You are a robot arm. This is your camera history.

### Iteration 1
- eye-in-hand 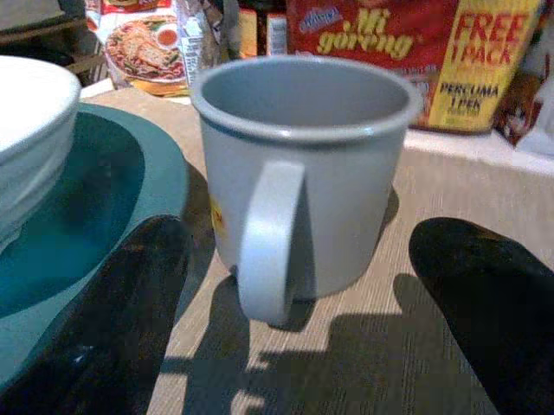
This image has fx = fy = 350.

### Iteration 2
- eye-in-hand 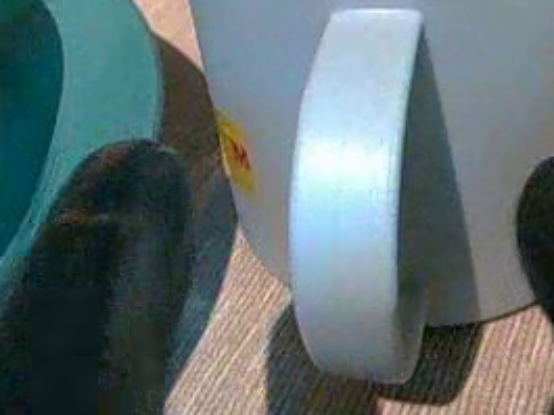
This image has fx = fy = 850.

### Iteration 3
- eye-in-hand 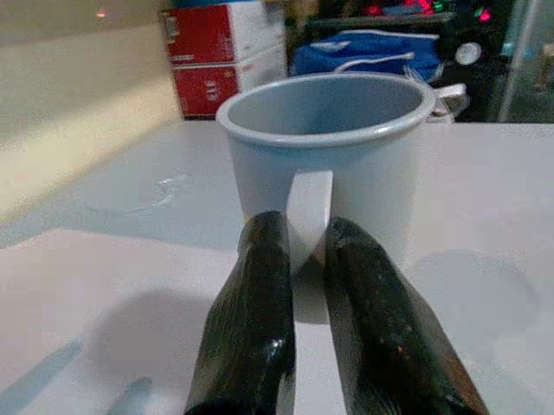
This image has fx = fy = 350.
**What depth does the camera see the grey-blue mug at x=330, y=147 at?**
Looks like 3.9 inches.

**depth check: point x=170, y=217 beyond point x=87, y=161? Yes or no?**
no

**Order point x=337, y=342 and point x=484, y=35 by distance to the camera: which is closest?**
That's point x=337, y=342.

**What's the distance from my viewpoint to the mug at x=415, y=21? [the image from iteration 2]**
About 4.1 inches from the camera.

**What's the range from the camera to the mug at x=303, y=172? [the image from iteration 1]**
Approximately 4.0 inches.

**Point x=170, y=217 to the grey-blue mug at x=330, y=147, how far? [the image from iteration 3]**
I'd say 12.7 inches.

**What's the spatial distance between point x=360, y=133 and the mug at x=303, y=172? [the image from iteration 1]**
That's roughly 0.8 inches.

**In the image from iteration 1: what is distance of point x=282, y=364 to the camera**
4.8 inches or so.

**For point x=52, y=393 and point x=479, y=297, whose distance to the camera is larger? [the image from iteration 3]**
Point x=479, y=297 lies farther out.

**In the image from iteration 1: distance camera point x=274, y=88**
6.3 inches.

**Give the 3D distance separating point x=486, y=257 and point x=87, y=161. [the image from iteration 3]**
Roughly 21.7 inches.

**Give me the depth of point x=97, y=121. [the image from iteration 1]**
It's about 8.1 inches away.

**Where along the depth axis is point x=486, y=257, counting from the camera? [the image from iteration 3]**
About 11.2 inches.

